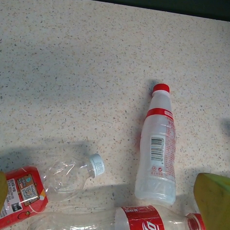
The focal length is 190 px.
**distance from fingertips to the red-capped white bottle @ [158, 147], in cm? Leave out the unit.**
20.1

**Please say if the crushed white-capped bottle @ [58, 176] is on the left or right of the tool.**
left

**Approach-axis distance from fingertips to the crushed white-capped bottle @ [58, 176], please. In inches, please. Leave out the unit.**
5.4

